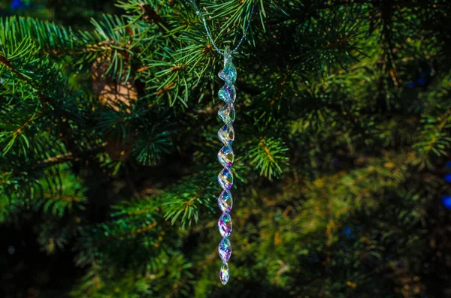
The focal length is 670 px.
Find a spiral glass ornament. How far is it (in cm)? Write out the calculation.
Location: (227, 160)
Opposite edges: (225, 284), (227, 49)
Span in pixels = sqrt((227 - 225)**2 + (284 - 49)**2) = 235 px
Real span ~ 14.5 cm
Distance from the camera = focal length * real span / span in pixels = 670 * 14.5 / 235 = 41.3 cm
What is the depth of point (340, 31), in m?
0.459
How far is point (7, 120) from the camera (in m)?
0.467
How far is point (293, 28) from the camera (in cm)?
47.9
